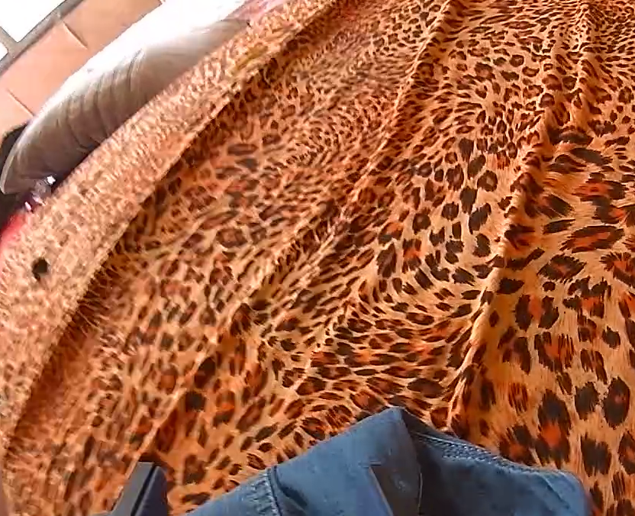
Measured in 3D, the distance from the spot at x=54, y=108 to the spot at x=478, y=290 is 83 centimetres.
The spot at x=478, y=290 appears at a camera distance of 24 centimetres.
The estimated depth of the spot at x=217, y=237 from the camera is 37 centimetres.
